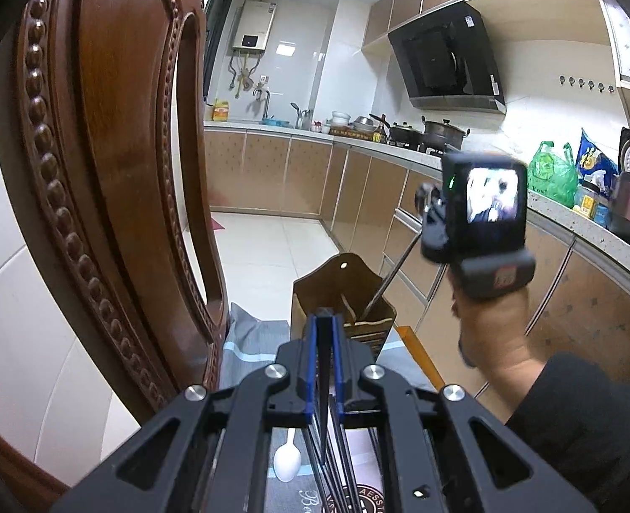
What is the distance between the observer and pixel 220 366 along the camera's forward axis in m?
0.32

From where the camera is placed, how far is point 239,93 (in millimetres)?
2132

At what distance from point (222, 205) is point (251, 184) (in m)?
0.33

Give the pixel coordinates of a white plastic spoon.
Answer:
(286, 460)

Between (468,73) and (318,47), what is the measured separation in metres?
1.67

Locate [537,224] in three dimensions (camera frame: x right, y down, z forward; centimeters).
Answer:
(58.1, -8.5, 48.8)

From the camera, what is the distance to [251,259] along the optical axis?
1569 mm

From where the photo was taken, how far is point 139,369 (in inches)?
5.13

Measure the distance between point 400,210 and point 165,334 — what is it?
1.12 meters

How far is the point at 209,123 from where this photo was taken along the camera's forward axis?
5.906 ft

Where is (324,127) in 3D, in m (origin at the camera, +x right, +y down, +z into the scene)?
(0.079, -1.128, 2.081)

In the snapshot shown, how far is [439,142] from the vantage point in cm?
120.0

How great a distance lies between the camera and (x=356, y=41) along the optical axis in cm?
179.6

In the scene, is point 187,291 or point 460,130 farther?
point 460,130

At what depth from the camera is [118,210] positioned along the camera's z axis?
0.426 ft

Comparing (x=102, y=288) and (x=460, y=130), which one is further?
(x=460, y=130)

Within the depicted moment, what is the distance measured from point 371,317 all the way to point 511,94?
1.49 m

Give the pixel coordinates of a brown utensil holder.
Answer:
(344, 299)

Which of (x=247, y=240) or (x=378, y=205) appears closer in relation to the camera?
(x=378, y=205)
